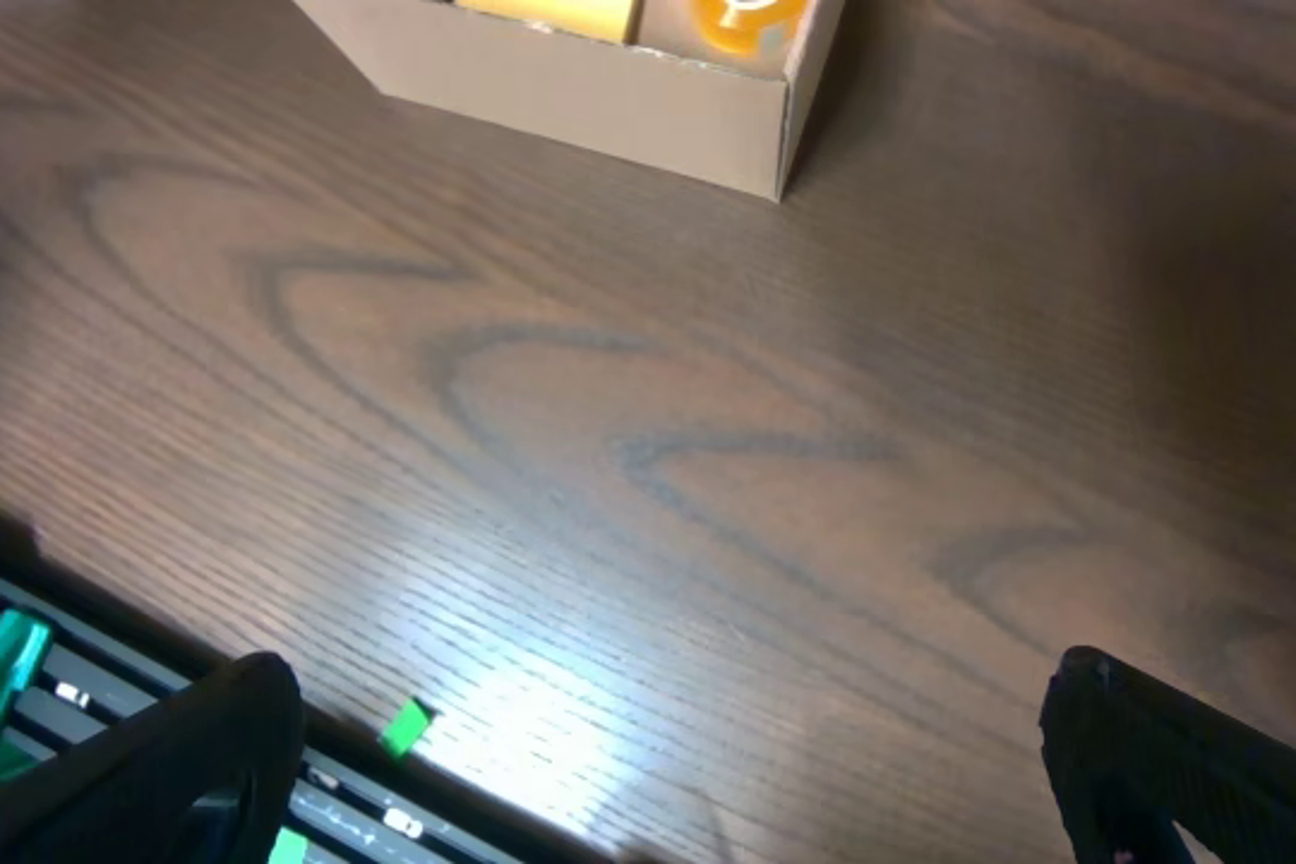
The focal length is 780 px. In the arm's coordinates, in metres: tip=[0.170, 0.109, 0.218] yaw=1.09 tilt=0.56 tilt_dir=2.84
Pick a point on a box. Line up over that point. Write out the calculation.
Box: pixel (692, 118)
Where the gripper would land: (721, 580)
Gap right in the image: about -0.009 m
Gap up in the image: about 0.166 m
Image right, in the arm's axes = (cos(yaw), sin(yaw)) = (cos(1.09), sin(1.09)) = (0.462, 0.887)
Image up, in the arm's axes = (-sin(yaw), cos(yaw)) = (-0.887, 0.462)
Move = gap right * image right + gap up * image up = -0.009 * (0.462, 0.887) + 0.166 * (-0.887, 0.462) = (-0.151, 0.069) m
Target = tip + move = (0.170, 0.109) + (-0.151, 0.069) = (0.019, 0.178) m
Distance to move = sqrt((-0.151)^2 + 0.069^2) = 0.166 m
Already lined up (within 0.02 m)? 0.166 >= 0.02, so no
